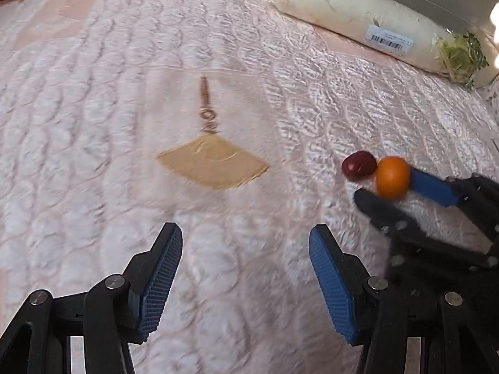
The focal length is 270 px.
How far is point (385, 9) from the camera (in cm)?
24.9
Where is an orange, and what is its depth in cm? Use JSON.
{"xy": [392, 177], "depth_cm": 17.2}
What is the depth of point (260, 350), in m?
0.128
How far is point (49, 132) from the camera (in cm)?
17.6
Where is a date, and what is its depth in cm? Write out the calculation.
Position in the image: (358, 164)
Endpoints: (352, 153), (365, 178)
Size in pixels = √((365 − 352)² + (178 − 153)²) = 28 px
Physical size ≈ 2.0 cm
Distance from the camera = focal length × physical size / size in pixels = 270 × 2.0 / 28 = 19.3 cm
